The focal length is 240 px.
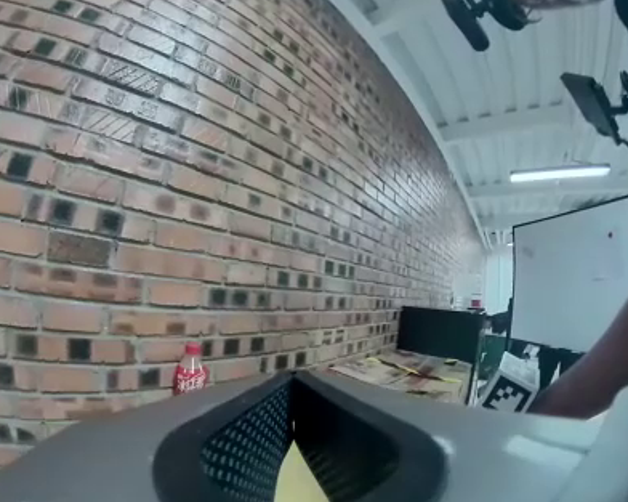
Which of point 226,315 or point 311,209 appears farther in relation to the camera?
point 311,209

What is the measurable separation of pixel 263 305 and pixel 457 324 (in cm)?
89.2

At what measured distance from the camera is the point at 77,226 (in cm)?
29.6

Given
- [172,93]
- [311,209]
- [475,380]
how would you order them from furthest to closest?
[475,380] → [311,209] → [172,93]

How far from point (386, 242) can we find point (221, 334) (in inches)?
32.60

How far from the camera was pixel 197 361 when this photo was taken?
1.327 feet

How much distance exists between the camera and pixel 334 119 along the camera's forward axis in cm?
81.1

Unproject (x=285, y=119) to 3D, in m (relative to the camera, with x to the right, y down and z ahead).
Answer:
(-0.076, -0.377, 0.642)

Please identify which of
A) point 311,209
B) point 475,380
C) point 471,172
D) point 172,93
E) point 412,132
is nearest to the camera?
point 172,93

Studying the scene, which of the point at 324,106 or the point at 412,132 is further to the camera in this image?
the point at 412,132

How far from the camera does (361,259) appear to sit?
0.92 m

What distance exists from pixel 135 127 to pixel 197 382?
496 mm

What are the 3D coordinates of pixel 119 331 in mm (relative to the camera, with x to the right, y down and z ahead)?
(-344, 142, 342)

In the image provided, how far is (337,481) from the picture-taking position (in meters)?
0.07

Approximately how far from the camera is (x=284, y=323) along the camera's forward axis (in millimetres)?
632

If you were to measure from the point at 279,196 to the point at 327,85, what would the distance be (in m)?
0.51

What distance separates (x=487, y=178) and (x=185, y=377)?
14.302 feet

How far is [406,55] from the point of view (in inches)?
59.72

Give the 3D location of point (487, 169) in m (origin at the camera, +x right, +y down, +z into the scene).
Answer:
(2.495, -1.174, 3.012)

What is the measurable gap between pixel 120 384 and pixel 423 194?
68.26 inches

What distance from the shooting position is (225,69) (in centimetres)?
49.4

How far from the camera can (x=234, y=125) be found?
0.52 meters
